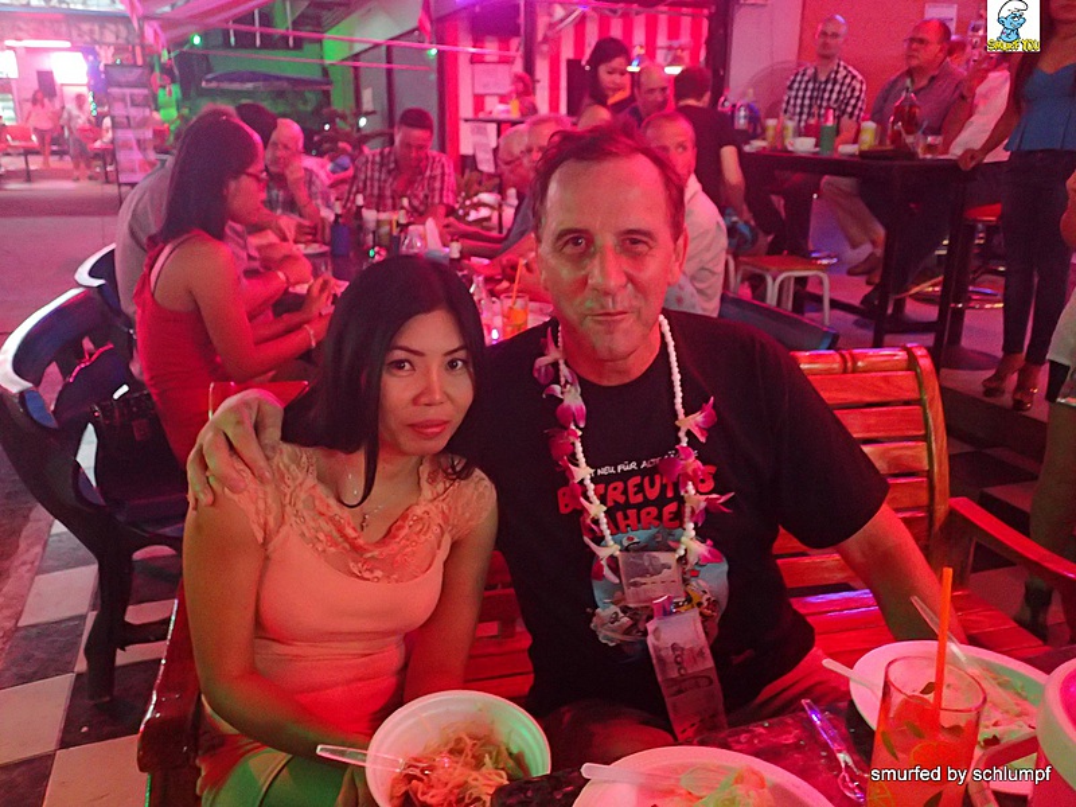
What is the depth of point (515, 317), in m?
2.17
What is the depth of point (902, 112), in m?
3.60
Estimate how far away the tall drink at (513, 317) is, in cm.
220.6
